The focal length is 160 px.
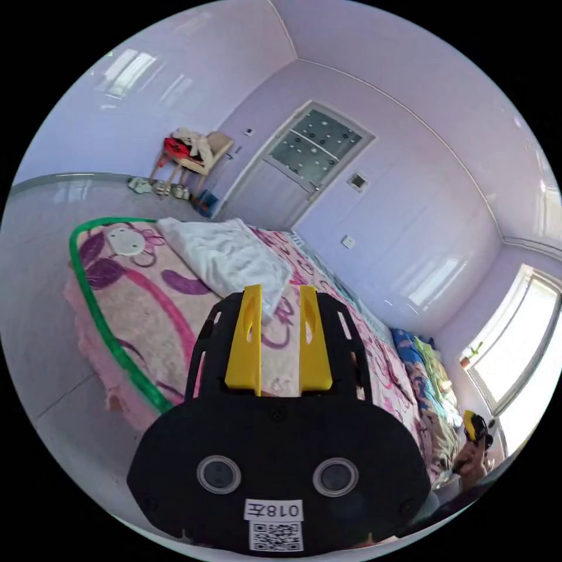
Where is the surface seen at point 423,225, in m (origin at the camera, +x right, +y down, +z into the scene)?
(1.659, -0.727, 1.439)

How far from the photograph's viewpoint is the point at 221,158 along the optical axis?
5.678 ft

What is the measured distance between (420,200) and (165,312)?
2.365m

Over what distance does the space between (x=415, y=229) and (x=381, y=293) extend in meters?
0.884

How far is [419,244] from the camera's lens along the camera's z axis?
59.94 inches

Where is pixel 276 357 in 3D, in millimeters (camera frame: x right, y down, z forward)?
(-13, 141, 310)

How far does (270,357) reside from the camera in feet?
0.977

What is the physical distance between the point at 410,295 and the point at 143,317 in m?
2.375

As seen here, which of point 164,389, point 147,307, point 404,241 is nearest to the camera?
point 164,389

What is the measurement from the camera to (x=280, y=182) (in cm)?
174.8

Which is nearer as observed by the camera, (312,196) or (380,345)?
(380,345)

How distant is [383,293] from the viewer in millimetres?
1806

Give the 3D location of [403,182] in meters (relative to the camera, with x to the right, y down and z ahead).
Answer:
(1.383, -1.200, 1.364)

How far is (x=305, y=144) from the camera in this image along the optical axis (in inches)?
60.99

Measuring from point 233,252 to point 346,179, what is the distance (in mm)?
1765

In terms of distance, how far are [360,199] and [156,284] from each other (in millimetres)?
1989

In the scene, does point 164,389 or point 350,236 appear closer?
point 164,389

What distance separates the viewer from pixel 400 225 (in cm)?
153.6

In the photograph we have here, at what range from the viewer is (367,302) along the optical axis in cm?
188.4

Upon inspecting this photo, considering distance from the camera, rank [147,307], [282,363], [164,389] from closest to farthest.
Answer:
[164,389], [147,307], [282,363]

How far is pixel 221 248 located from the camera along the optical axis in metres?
0.455

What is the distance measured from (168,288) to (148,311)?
6.2 centimetres

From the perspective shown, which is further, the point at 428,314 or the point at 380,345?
the point at 428,314
